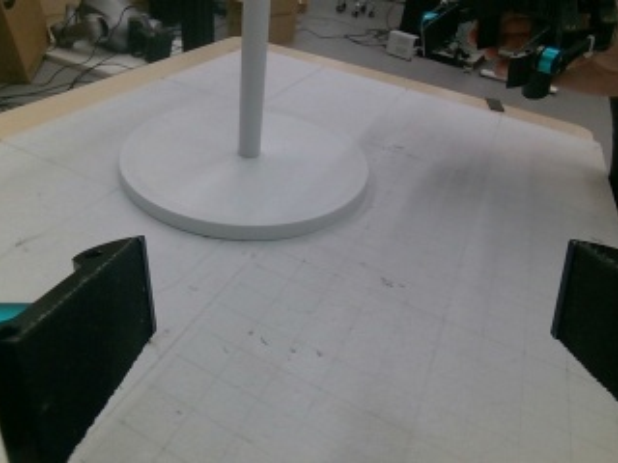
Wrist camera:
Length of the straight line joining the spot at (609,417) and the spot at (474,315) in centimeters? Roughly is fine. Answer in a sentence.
distance from the spot at (609,417) to the spot at (474,315) is roughly 8 centimetres
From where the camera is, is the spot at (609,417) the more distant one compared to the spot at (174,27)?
No
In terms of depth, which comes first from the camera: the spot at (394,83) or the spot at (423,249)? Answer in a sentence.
Between the spot at (394,83) and the spot at (423,249), the lens is nearest to the spot at (423,249).
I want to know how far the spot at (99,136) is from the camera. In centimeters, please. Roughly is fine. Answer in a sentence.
In this image, the depth of the spot at (99,136) is roughly 38 centimetres.
